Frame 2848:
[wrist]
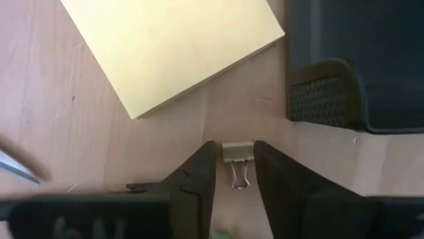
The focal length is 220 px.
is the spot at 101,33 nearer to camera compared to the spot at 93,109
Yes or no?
Yes.
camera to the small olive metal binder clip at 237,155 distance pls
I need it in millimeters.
106 millimeters.
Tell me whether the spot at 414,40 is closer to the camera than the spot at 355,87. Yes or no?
No.
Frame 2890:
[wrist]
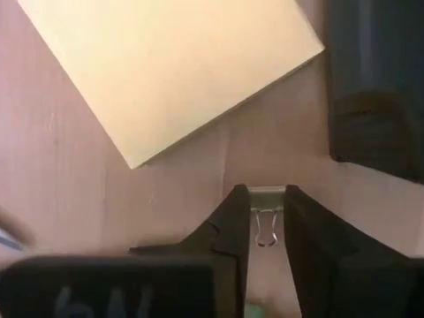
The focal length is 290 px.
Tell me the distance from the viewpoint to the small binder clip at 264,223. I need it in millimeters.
113 millimeters.
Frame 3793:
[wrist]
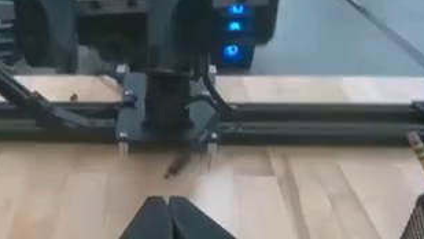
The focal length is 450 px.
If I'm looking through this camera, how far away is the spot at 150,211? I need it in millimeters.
94 millimeters.
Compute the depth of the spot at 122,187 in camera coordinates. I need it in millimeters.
483 millimeters.
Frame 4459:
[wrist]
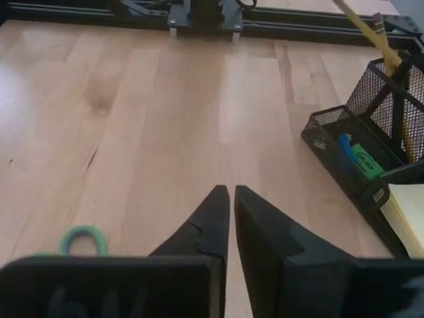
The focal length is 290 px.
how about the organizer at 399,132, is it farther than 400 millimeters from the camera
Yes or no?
No.
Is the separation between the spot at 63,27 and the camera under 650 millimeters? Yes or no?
Yes.
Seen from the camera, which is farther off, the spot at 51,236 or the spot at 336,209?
The spot at 336,209.
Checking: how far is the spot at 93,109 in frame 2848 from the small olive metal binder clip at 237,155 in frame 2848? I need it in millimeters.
76 millimeters.
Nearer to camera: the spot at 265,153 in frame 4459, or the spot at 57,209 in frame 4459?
The spot at 57,209 in frame 4459.
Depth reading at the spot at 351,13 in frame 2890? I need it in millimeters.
99 millimeters.
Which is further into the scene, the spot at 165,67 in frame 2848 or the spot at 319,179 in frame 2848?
The spot at 165,67 in frame 2848.
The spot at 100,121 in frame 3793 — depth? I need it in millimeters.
550 millimeters.
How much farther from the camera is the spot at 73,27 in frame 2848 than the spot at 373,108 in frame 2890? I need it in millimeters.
36 millimeters.
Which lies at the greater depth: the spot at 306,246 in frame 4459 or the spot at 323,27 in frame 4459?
The spot at 323,27 in frame 4459.
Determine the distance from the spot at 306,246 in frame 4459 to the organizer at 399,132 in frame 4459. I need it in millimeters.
325 millimeters.
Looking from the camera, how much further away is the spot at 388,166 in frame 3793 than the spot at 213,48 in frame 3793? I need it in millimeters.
279 millimeters.
